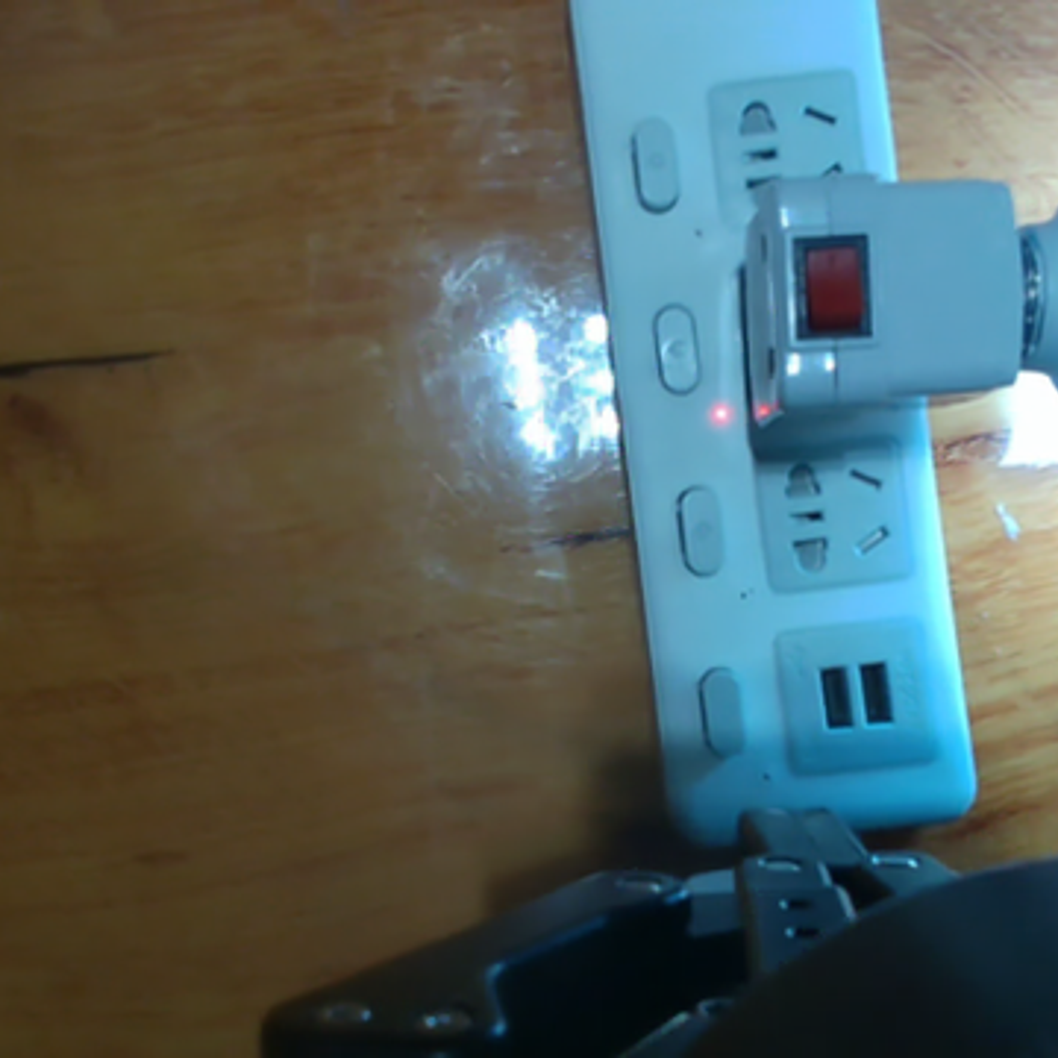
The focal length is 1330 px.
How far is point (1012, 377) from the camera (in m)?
0.248
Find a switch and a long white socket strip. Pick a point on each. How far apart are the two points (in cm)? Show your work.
Switch: at (656, 174), depth ≈ 30.7 cm
Long white socket strip: at (809, 662), depth ≈ 30.5 cm
Gap in the image plane ≈ 11.8 cm
Depth gap = 30.7 − 30.5 = 0.2 cm
Straight-line distance = √(gap in the image plane² + depth gap²) = √(11.8² + 0.2²) = 11.8 cm
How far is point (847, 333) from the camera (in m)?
0.243
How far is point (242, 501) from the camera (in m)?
0.340
